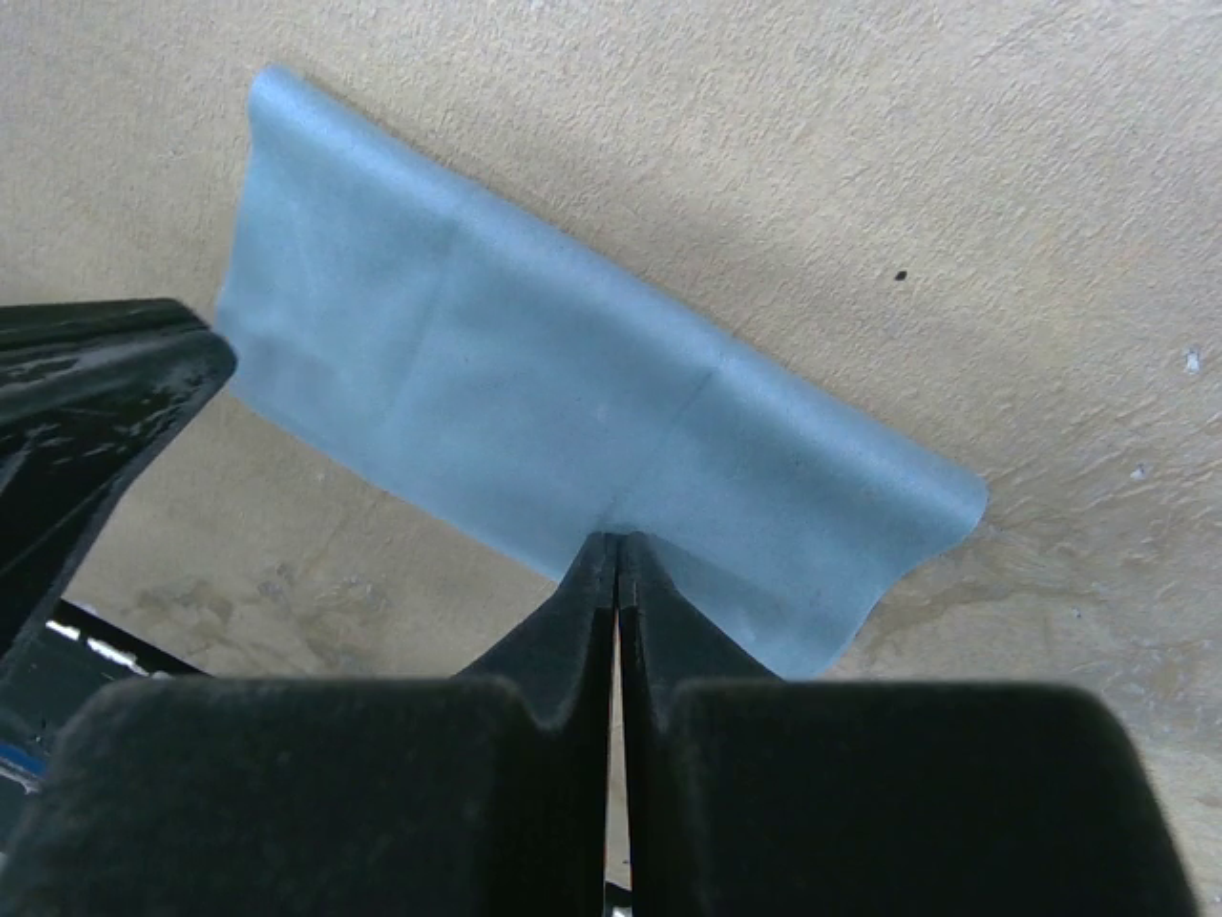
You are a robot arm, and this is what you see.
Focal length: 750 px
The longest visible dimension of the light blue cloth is one hundred forty-one millimetres.
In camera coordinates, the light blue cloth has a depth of one hundred forty millimetres.
